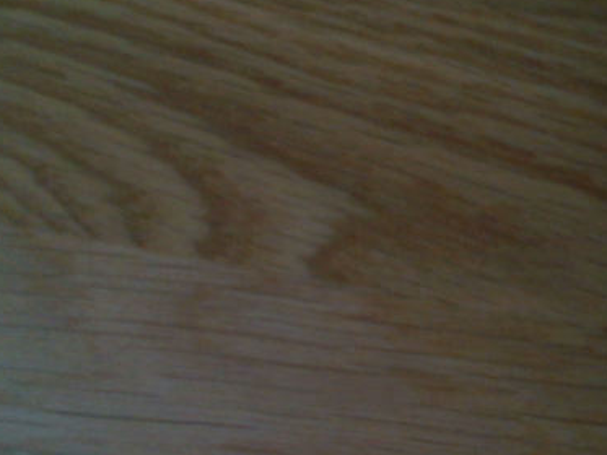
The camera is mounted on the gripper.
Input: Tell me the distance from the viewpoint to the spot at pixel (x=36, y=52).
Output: I'd say 16.3 cm.
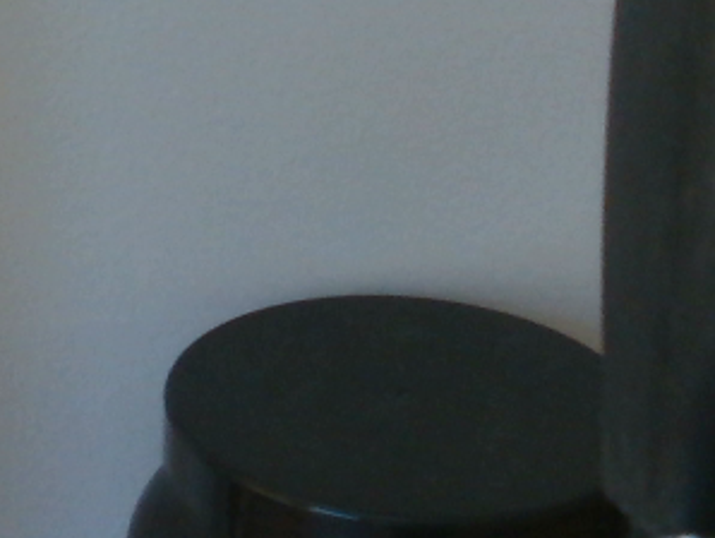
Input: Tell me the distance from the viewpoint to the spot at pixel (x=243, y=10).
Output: I'd say 35.4 cm.
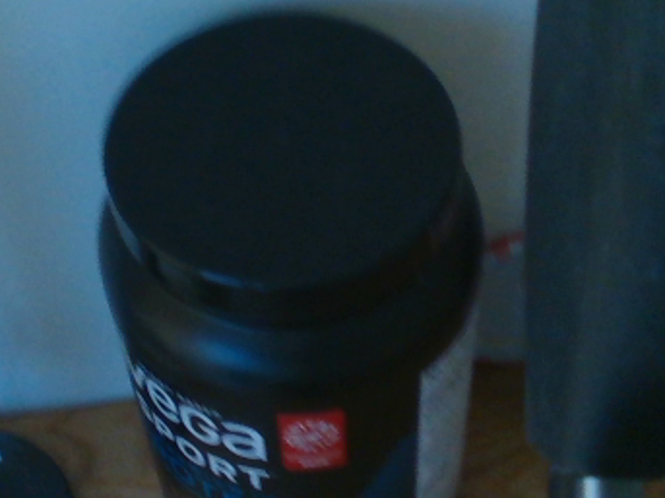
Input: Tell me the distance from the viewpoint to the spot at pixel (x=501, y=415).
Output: I'd say 51.9 cm.
